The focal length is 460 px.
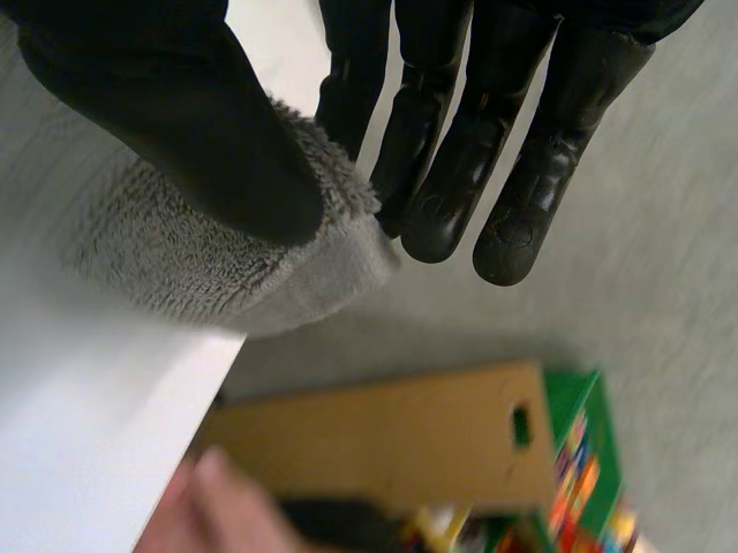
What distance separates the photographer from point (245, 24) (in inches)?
17.61

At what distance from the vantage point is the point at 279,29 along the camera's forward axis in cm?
51.2
